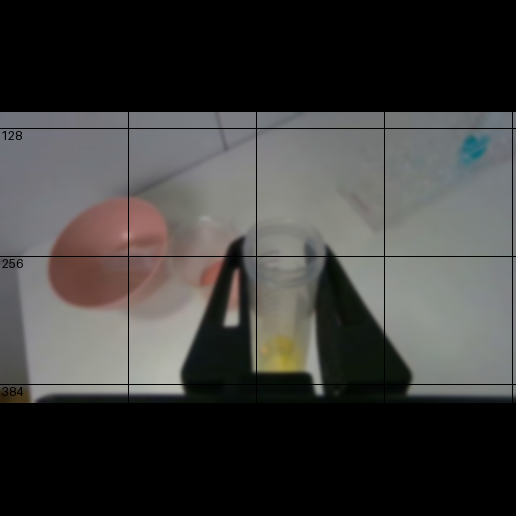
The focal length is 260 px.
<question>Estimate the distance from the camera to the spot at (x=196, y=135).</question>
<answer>16.3 in</answer>
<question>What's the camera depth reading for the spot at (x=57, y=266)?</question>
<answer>12.6 in</answer>
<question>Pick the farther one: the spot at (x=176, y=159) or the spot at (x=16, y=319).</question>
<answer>the spot at (x=16, y=319)</answer>
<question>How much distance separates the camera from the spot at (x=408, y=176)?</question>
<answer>15.5 in</answer>
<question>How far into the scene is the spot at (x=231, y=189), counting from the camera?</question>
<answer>16.7 in</answer>
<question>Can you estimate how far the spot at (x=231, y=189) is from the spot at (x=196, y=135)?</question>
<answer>4.0 in</answer>
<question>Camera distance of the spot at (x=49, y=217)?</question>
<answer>15.7 in</answer>
